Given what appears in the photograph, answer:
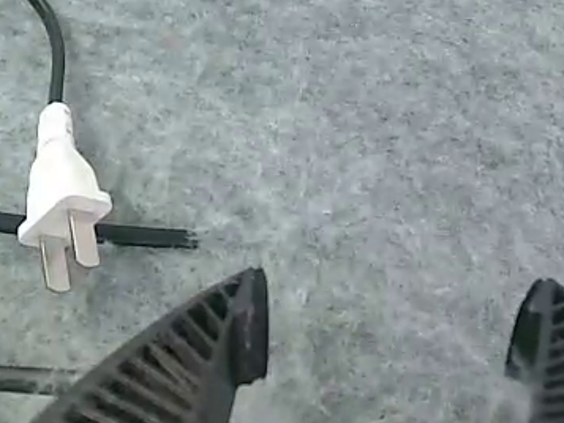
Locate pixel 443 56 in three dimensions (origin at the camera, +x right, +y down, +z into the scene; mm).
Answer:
(65, -62, 278)

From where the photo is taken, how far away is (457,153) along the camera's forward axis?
9.95 inches

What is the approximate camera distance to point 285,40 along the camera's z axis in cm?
25.9

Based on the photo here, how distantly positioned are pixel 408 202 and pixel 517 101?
7.6 centimetres

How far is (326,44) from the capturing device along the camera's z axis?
0.866 ft

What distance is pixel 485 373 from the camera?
214 mm

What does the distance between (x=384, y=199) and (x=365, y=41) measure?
0.071m

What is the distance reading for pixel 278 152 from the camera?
0.769 feet

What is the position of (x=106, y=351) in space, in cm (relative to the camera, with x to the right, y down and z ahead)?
(-4.5, 3.6, 19.0)

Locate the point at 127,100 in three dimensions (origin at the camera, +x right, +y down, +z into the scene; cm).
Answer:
(-5.0, -3.6, 23.0)

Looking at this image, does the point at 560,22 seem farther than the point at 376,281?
Yes

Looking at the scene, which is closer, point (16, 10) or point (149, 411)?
point (149, 411)

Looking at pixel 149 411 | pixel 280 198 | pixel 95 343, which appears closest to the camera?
pixel 149 411

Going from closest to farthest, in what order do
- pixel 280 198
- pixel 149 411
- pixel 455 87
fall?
1. pixel 149 411
2. pixel 280 198
3. pixel 455 87

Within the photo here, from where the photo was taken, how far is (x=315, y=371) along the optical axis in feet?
0.662

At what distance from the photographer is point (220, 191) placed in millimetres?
222

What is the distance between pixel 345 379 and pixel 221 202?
0.209 feet

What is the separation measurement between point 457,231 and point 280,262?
0.063 meters

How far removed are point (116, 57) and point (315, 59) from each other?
0.231 feet

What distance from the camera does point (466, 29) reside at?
0.291 metres

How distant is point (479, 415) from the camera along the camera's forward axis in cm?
20.7

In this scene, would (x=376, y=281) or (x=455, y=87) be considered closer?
(x=376, y=281)

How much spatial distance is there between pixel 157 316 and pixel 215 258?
2.4cm
